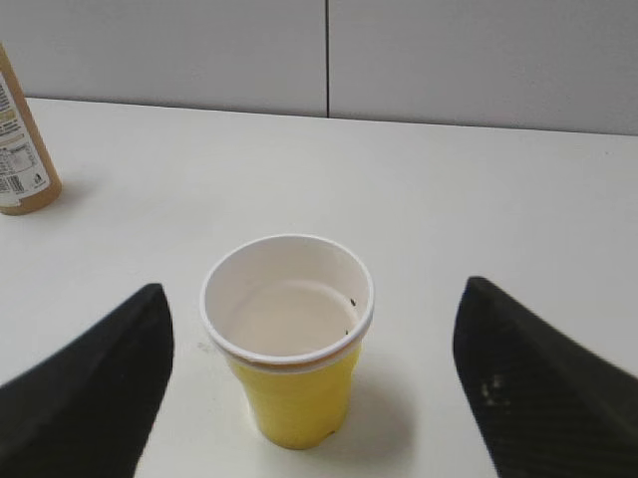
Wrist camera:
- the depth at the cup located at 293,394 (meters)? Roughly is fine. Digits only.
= 0.19
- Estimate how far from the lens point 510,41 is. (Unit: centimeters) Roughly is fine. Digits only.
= 42
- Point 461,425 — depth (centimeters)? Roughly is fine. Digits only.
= 24
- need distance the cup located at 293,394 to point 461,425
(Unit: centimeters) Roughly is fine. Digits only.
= 10
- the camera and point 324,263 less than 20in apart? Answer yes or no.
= yes
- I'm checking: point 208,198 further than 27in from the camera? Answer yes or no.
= no
